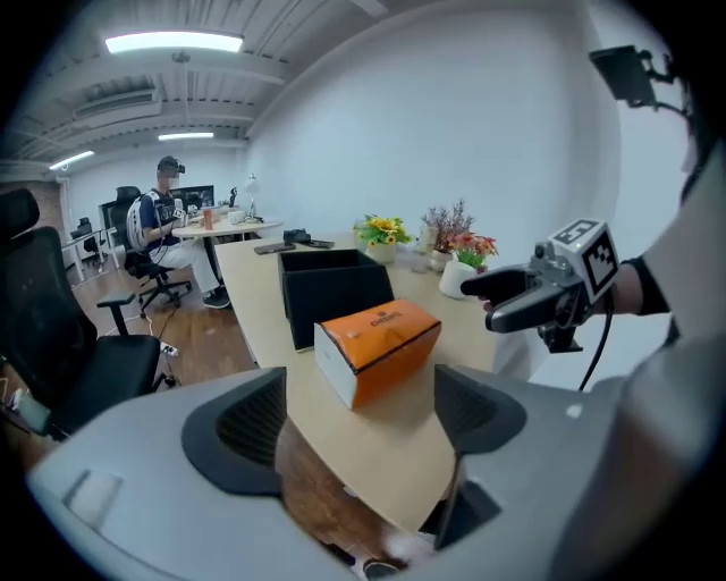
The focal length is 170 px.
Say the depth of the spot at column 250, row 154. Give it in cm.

309.2 cm

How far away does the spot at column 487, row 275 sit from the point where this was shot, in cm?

20.8 cm

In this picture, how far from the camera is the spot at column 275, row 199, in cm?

250.0 cm

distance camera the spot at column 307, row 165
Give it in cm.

168.6 cm

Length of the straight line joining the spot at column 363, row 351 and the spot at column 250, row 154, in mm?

5198 mm

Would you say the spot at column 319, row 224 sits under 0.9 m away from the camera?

no

